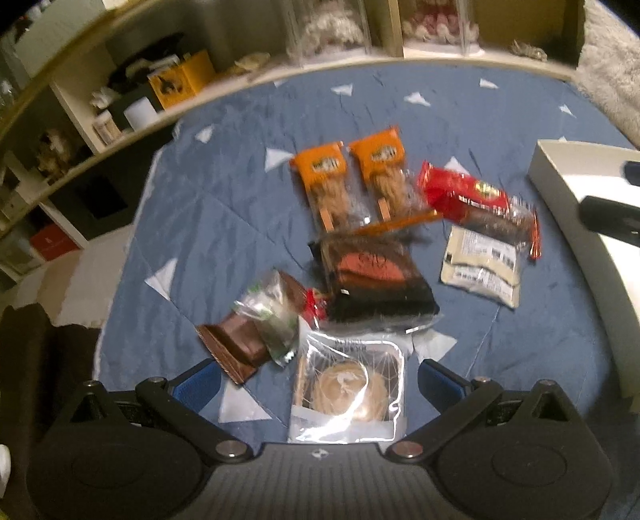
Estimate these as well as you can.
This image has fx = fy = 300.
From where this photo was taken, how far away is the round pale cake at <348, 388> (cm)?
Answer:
17.6 cm.
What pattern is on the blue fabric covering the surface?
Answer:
Scattered white triangles
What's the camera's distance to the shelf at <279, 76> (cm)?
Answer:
45.2 cm.
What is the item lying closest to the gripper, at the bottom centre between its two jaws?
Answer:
It is a round, pale brown baked-looking snack in a clear plastic packet.
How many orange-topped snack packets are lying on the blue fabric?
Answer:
There are two orange-topped snack packets.
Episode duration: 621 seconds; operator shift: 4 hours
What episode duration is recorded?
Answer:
The recorded episode duration is 621 seconds.
